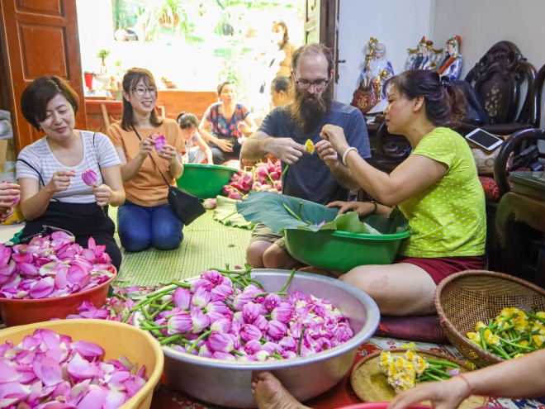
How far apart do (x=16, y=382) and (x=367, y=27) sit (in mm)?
3860

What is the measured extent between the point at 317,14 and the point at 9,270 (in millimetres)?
3261

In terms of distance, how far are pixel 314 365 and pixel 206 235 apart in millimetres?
1908

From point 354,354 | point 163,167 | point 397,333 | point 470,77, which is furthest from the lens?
point 470,77

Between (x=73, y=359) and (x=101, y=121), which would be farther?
(x=101, y=121)

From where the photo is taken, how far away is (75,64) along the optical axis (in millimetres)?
3882

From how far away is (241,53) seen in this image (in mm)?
6823

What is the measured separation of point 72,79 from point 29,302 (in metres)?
3.30

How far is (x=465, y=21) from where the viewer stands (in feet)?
11.2

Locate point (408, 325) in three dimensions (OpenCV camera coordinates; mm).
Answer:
(463, 411, 1447)

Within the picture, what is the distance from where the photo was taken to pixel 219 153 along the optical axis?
4385 millimetres

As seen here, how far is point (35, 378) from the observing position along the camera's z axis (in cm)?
77

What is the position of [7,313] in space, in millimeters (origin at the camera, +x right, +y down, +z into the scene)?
(-750, 308, 1195)

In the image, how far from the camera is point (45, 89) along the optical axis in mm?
1615

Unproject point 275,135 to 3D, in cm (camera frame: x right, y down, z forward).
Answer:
(1, -34, 210)

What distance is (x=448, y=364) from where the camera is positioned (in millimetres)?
1209

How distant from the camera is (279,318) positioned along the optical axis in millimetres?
1133

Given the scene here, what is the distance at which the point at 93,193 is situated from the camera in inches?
70.2

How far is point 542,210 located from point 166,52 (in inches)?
245

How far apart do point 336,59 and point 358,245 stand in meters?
2.73

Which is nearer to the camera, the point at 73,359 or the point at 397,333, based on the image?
the point at 73,359

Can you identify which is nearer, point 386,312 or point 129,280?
point 386,312

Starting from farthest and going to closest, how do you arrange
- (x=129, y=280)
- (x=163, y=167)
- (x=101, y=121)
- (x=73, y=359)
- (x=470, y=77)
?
(x=101, y=121), (x=470, y=77), (x=163, y=167), (x=129, y=280), (x=73, y=359)
